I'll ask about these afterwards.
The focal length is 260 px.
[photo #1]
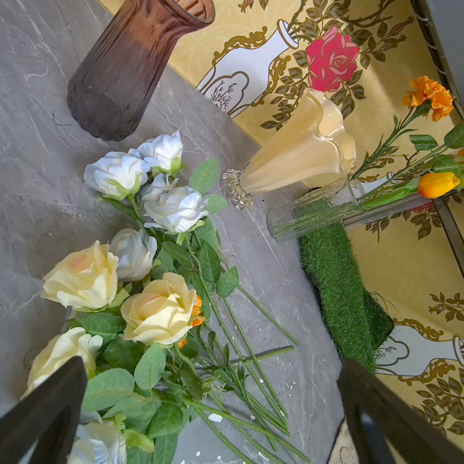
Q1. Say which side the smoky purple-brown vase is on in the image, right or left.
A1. left

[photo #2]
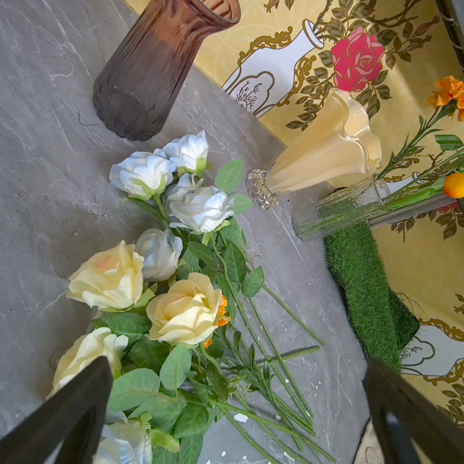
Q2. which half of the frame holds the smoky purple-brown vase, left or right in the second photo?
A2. left

